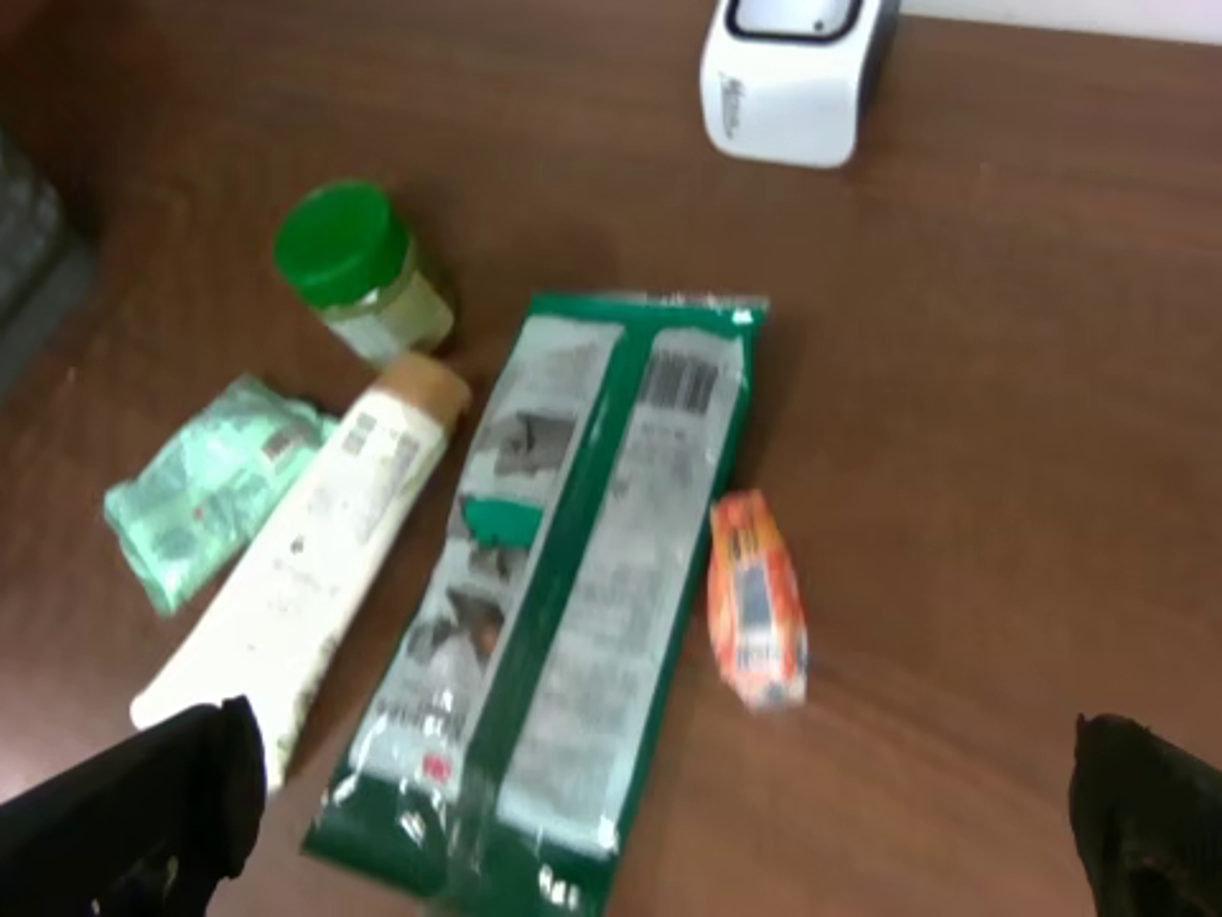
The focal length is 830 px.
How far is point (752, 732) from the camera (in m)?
0.341
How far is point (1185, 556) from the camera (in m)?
0.333
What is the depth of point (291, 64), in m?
0.671
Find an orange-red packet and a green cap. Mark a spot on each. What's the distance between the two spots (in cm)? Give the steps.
Orange-red packet: at (752, 612), depth ≈ 31.1 cm
Green cap: at (344, 238), depth ≈ 41.5 cm
Gap in the image plane ≈ 25.5 cm
Depth gap = 41.5 − 31.1 = 10.4 cm
Distance = √(gap in the image plane² + depth gap²) = √(25.5² + 10.4²) = 27.5 cm
